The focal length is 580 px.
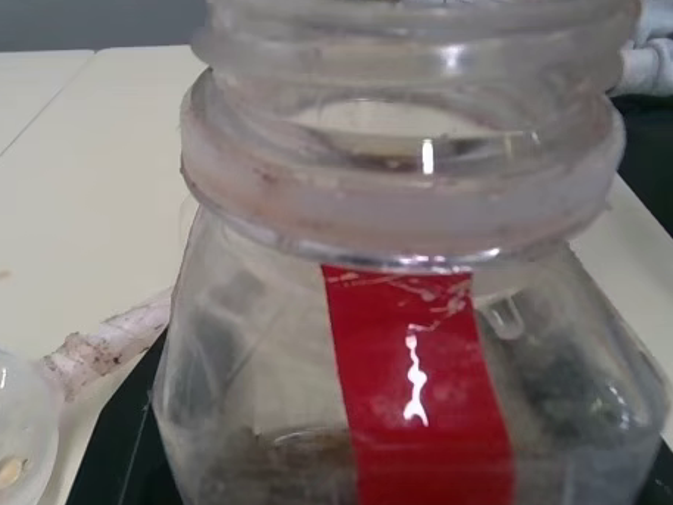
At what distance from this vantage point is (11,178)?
352 millimetres

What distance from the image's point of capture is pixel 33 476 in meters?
0.163

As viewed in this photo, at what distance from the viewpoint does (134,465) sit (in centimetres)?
6.1

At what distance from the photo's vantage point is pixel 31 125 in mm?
411

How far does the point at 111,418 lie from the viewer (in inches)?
2.74

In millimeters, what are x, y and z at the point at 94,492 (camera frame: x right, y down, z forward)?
(-26, 26, 61)

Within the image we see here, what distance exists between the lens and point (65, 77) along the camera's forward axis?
49.0 centimetres

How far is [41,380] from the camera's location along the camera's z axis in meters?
0.172

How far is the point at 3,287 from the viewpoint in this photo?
272mm

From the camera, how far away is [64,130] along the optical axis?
404 millimetres

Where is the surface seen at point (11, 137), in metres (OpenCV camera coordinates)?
(-0.232, -0.082, 0.397)
